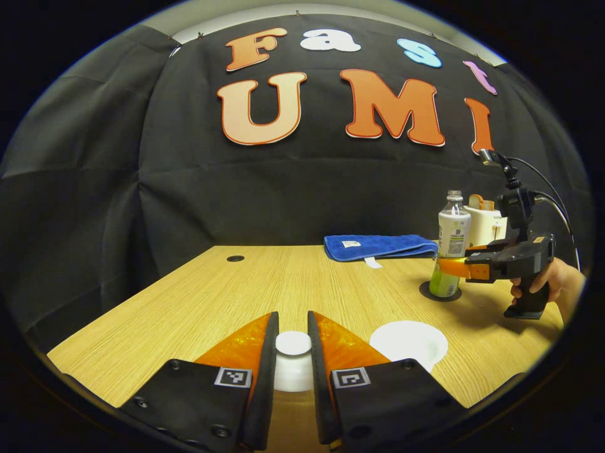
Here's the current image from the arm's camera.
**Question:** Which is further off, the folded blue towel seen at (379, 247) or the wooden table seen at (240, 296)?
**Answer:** The folded blue towel.

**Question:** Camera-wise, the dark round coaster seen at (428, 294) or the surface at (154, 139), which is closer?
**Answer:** The dark round coaster seen at (428, 294).

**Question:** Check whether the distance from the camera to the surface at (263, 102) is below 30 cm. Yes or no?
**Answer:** No.

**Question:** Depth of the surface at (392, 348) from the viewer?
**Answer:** 19.3 cm.

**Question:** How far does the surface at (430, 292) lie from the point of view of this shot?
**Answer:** 33.6 cm.

